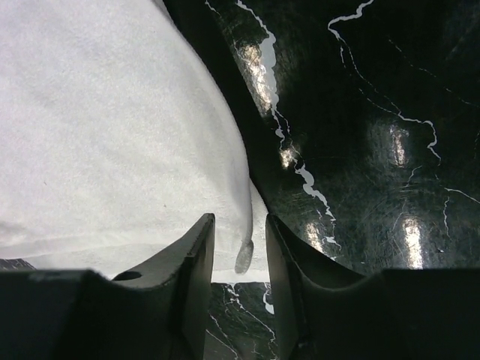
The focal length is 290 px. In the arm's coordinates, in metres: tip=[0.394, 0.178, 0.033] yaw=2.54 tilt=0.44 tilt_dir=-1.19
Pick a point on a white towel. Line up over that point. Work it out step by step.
White towel: pixel (122, 145)
Where the gripper would land: (251, 200)
Offset right in the picture ≈ -0.076 m
Offset up in the picture ≈ 0.024 m
Picture right, in the arm's axes = (cos(yaw), sin(yaw)) = (cos(2.54), sin(2.54)) = (-0.824, 0.566)
Picture up, in the arm's axes = (-sin(yaw), cos(yaw)) = (-0.566, -0.824)
Move = offset right × picture right + offset up × picture up = -0.076 × (-0.824, 0.566) + 0.024 × (-0.566, -0.824) = (0.049, -0.063) m
New position = tip + move = (0.394, 0.178) + (0.049, -0.063) = (0.443, 0.115) m
Length of the move = √(0.049² + (-0.063)²) = 0.080 m
Lined up already (within 0.02 m)? 0.080 ≥ 0.02, so no
